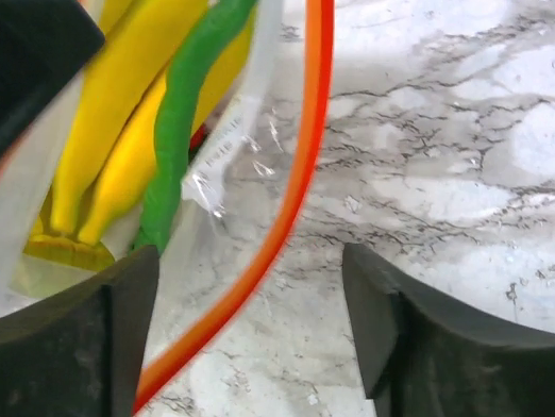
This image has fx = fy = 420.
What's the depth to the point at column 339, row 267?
10.3 in
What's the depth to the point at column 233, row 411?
10.9 in
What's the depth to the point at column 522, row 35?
9.2 in
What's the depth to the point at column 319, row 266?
10.4 in
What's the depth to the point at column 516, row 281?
8.9 in
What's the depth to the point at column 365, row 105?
10.3 in
